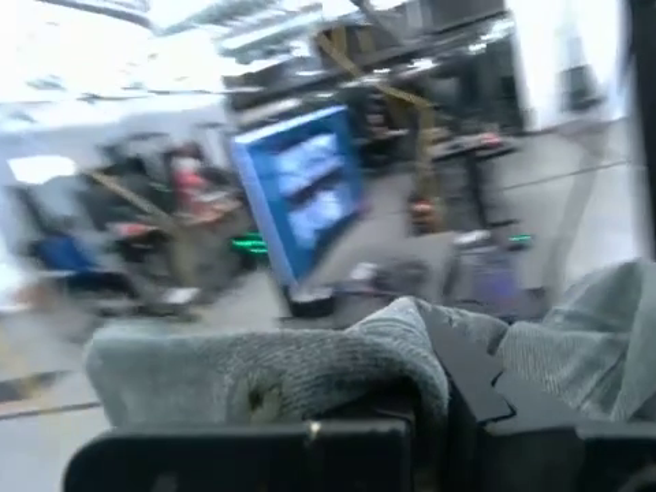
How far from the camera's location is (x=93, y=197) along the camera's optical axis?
4.806 meters

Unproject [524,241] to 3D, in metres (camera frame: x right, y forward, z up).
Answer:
(0.701, 1.521, 0.017)

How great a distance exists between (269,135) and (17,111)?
182.91 inches

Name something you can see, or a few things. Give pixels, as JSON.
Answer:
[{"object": "hat", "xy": [394, 347]}]

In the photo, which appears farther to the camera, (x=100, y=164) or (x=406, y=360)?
(x=100, y=164)

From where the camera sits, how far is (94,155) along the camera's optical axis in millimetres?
4927

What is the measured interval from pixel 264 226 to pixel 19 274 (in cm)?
493.6

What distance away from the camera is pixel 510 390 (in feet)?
0.211

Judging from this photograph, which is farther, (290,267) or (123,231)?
(123,231)

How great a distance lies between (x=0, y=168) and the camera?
4.756 m

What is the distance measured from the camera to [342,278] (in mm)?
1464

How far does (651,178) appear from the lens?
20.30 inches

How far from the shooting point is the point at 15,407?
12.129 feet

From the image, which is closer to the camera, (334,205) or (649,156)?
(649,156)

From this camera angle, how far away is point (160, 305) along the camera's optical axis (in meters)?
5.004

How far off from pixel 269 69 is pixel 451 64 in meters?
2.060

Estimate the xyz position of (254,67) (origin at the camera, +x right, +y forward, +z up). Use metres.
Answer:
(-0.808, 5.077, 2.003)

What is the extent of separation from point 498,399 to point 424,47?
5.466 m
